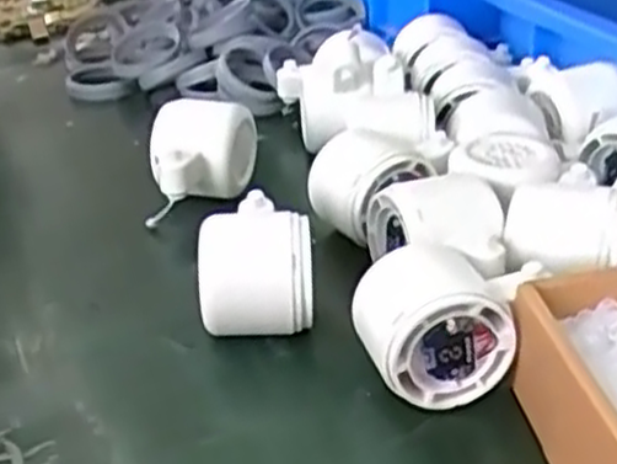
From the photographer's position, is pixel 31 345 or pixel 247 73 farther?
pixel 247 73

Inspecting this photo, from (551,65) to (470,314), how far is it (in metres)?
0.290

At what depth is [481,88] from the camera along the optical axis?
590 mm

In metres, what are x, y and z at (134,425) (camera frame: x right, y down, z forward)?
(-0.076, 0.085, 0.399)

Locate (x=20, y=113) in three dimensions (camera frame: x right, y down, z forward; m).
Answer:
(-0.239, -0.099, 0.759)

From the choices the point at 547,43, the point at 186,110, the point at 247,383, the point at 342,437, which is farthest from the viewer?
the point at 547,43

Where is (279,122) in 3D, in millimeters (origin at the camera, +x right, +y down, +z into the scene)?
(-22, -81, 700)

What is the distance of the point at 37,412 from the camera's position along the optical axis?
1.306 ft

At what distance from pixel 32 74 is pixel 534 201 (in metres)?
0.502

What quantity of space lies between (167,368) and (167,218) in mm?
147

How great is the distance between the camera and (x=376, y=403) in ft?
1.320

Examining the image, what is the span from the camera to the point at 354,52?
1.971 ft

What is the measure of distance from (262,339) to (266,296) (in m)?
0.023

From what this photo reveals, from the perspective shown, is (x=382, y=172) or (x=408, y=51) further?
(x=408, y=51)

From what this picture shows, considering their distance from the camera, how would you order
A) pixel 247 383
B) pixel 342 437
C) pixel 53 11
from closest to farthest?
pixel 342 437, pixel 247 383, pixel 53 11

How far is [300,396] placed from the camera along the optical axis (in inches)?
16.51

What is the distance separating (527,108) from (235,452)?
30.3 cm

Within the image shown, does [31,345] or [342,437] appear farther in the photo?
[31,345]

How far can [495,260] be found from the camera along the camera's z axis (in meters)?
0.430

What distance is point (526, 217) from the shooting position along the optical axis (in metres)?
0.457

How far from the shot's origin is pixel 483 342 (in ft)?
1.315

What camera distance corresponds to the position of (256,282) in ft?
1.447
